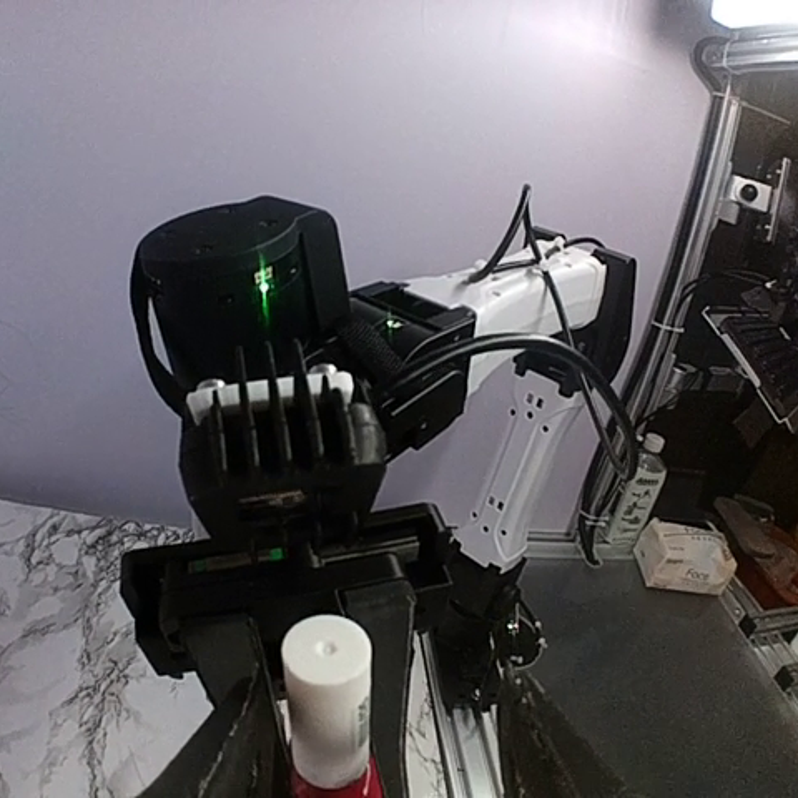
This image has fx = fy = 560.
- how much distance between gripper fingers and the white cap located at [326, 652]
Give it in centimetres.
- The distance from the fingertips to the white cap located at [326, 652] is 1.8 cm.
